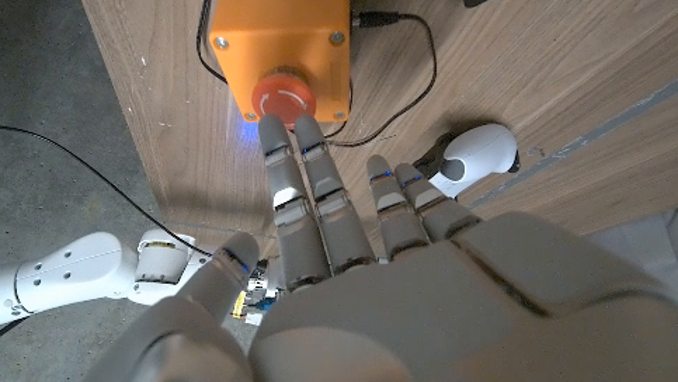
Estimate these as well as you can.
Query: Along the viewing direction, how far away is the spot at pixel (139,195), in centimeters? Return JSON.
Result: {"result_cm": 81}
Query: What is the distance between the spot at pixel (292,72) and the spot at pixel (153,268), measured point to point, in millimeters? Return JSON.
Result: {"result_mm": 325}
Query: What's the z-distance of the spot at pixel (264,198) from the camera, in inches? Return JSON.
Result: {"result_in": 20}
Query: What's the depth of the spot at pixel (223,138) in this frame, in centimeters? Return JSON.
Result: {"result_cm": 36}
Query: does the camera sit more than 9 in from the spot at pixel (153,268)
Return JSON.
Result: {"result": true}
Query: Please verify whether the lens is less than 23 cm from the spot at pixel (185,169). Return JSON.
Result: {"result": false}
